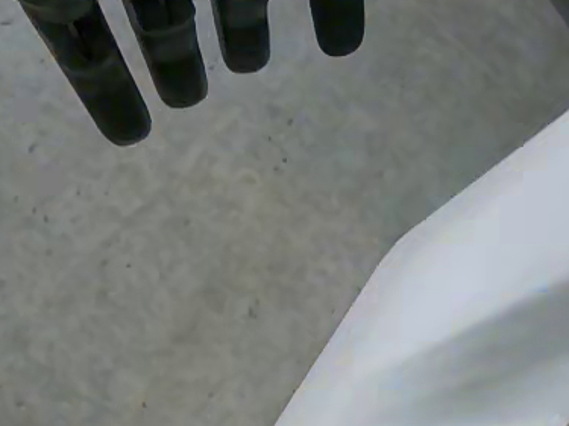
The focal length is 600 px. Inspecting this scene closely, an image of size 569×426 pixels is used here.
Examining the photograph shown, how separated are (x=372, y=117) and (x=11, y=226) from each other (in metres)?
0.585

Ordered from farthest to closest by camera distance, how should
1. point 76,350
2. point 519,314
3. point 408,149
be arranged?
1. point 408,149
2. point 76,350
3. point 519,314

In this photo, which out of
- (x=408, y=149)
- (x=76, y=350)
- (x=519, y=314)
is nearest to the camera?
(x=519, y=314)

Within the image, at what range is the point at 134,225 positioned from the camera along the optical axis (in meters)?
0.781

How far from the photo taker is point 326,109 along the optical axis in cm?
99.9

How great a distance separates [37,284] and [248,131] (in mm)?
371

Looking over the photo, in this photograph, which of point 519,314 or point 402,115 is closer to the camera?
point 519,314

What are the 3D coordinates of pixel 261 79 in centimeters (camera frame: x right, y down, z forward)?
(-3.2, -20.7, 97.0)

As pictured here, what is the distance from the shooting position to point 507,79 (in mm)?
1231

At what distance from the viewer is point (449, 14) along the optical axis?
1.247 meters

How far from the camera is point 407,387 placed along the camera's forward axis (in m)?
0.425

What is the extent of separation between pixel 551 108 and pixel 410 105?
0.388 meters

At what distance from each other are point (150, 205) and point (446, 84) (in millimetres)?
642

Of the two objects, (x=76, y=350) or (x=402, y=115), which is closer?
(x=76, y=350)

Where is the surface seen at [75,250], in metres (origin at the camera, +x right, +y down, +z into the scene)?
(-0.246, 0.047, 0.738)

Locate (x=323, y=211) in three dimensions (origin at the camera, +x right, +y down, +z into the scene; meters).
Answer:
(0.061, -0.001, 0.905)

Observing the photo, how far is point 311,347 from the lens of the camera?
79.4cm

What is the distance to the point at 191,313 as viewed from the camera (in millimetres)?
757

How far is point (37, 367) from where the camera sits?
26.14 inches

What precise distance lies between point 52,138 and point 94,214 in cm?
11.2

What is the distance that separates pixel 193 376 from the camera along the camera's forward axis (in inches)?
28.32

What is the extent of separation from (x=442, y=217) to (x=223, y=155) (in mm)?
325
